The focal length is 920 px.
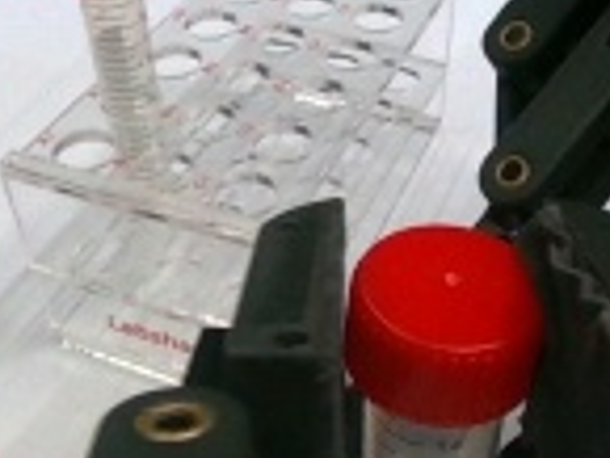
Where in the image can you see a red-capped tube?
(439, 439)

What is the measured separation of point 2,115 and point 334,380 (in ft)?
1.109

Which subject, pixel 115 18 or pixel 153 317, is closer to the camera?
pixel 115 18

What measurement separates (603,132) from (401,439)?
0.191 ft

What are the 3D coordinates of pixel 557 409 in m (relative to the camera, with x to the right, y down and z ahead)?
(0.023, 0.017, 0.082)

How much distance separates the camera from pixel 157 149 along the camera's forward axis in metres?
0.252

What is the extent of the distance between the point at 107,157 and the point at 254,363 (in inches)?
7.33

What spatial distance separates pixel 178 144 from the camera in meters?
0.253

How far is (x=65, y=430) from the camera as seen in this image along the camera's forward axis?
26.9 centimetres

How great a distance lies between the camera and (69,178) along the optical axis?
0.791ft

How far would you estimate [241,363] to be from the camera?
7.2 centimetres

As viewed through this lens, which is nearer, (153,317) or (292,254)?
(292,254)

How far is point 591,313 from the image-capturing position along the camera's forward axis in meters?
0.076

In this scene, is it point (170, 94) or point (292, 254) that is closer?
point (292, 254)

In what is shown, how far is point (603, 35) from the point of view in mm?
126

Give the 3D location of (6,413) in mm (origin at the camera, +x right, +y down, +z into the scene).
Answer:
(-88, 55, 273)

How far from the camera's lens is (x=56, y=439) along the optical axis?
10.48 inches

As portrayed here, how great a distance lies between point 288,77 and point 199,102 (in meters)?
0.029
